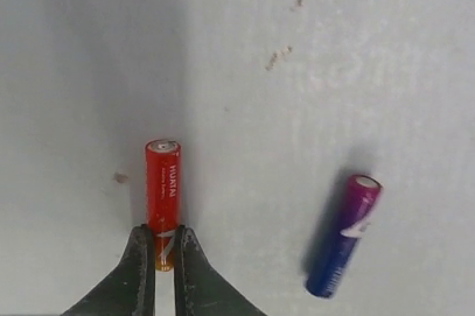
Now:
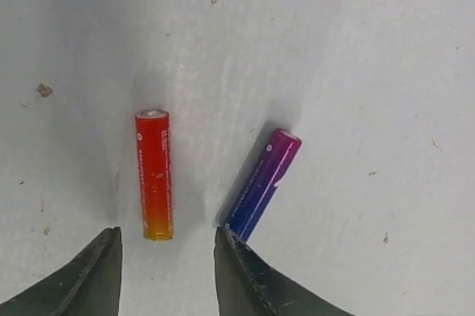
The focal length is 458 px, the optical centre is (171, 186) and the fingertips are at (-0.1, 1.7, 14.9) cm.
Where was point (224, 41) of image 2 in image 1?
[288, 102]
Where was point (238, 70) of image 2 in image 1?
[309, 127]
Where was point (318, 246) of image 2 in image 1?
[438, 286]
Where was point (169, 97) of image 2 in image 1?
[242, 166]
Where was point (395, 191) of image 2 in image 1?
out of view
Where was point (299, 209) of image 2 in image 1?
[406, 251]
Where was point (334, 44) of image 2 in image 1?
[422, 79]
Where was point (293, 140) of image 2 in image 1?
[369, 186]
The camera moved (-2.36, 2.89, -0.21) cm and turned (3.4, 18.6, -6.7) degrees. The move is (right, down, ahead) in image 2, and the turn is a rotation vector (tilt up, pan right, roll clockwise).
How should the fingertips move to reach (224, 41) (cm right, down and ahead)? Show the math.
In image 1: (288, 102)
Lens distortion: small
Corrected for the turn = (288, 102) rotated by (-3.4, -18.6, 6.7) degrees = (144, 137)
Parallax in y = 137 - 41 = 96 px
Pixels from centre = 137 - 186 = -49 px
Depth = (focal length * move down - pixels from centre * move ahead) / parallax = (458 * 2.89 - (-49) * (-0.21)) / 96 = (1323.62 - 10.29) / 96 = 1313.33 / 96 = 13.7 cm
Right of the camera = (x - centre x) * depth / focal length = (224 - 171) * 13.7 / 458 = 1.6 cm
Down from the camera = (y - centre y) * depth / focal length = (41 - 186) * 13.7 / 458 = -4.3 cm
Offset = (right, down, depth) - fingertips = (1.6, -4.3, 13.7) - (-0.1, 1.7, 14.9) = (1.7, -6.0, -1.2) cm
Between the fingers? no
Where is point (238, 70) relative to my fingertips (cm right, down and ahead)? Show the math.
In image 1: (309, 127)
Lens distortion: small
Corrected for the turn = (309, 127) rotated by (-3.4, -18.6, 6.7) degrees = (160, 164)
Parallax in y = 164 - 70 = 94 px
Pixels from centre = 164 - 186 = -22 px
Depth = (focal length * move down - pixels from centre * move ahead) / parallax = (458 * 2.89 - (-22) * (-0.21)) / 94 = (1323.62 - 4.62) / 94 = 1319 / 94 = 14.0 cm
Right of the camera = (x - centre x) * depth / focal length = (238 - 171) * 14.0 / 458 = 2.0 cm
Down from the camera = (y - centre y) * depth / focal length = (70 - 186) * 14.0 / 458 = -3.5 cm
Offset = (right, down, depth) - fingertips = (2.0, -3.5, 14.0) - (-0.1, 1.7, 14.9) = (2.1, -5.2, -0.9) cm
Between the fingers? no
